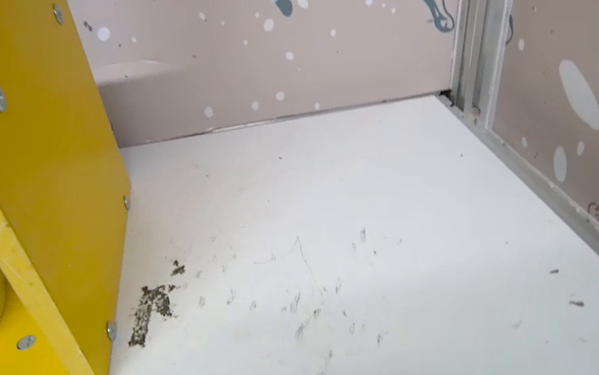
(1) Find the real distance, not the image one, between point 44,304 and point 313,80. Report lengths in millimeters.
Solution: The direct distance between point 44,304 and point 313,80 works out to 367 mm.
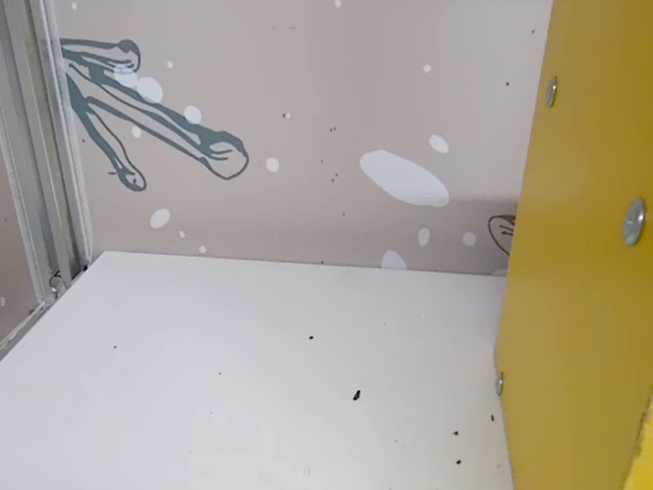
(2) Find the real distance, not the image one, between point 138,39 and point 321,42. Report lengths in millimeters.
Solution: The direct distance between point 138,39 and point 321,42 works out to 130 mm.
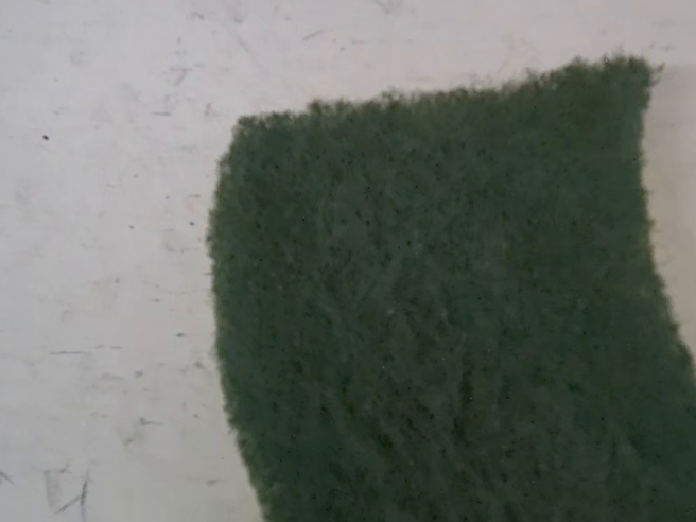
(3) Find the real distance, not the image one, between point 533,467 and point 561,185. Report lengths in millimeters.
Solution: The direct distance between point 533,467 and point 561,185 works out to 39 mm.
